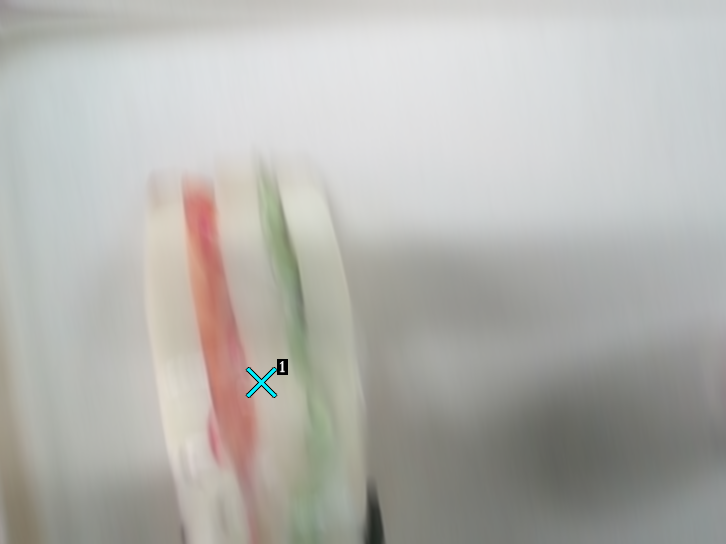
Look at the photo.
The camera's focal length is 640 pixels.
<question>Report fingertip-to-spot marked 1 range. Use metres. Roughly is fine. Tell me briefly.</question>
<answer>0.05 m, roughly.</answer>
